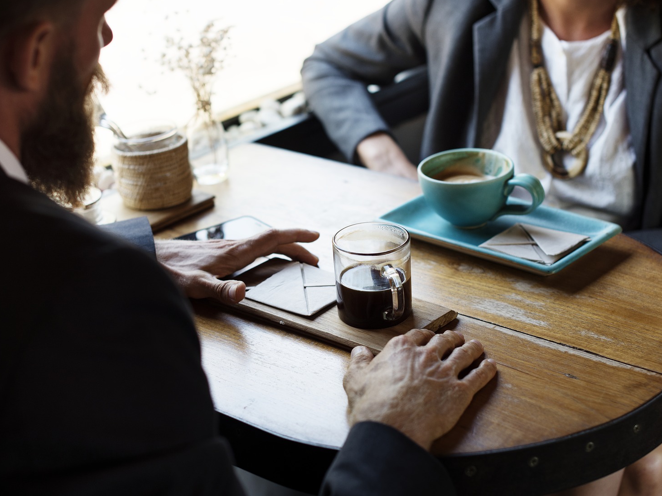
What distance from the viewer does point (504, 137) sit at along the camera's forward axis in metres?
1.83

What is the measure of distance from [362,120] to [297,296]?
962 mm

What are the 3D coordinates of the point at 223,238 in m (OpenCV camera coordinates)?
(-0.19, -0.02, 1.27)

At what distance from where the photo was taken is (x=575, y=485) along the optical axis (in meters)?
0.80

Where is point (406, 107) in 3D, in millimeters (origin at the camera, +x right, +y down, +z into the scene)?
(282, -526, 2644)

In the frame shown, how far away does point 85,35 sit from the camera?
73 centimetres

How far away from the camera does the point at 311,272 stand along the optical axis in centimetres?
113

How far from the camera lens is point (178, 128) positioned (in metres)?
1.46

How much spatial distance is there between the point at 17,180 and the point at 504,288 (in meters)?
0.72

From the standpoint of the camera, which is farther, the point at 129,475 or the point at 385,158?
the point at 385,158

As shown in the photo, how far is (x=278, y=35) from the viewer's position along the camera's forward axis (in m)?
2.44

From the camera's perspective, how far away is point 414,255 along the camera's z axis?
3.97ft

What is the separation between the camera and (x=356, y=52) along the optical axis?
2042mm

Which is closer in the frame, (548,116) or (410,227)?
(410,227)

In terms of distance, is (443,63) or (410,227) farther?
(443,63)

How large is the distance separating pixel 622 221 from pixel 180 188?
1.06 meters

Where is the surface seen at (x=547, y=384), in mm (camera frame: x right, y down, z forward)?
(265, 167, 864)

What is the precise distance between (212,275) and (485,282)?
431 millimetres

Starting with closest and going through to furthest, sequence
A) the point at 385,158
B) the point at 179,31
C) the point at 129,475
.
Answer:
1. the point at 129,475
2. the point at 179,31
3. the point at 385,158

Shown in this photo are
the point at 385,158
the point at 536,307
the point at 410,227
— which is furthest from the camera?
the point at 385,158

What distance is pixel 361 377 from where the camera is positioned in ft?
2.82

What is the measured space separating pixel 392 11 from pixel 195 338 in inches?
61.5

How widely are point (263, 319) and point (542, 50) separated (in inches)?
45.5
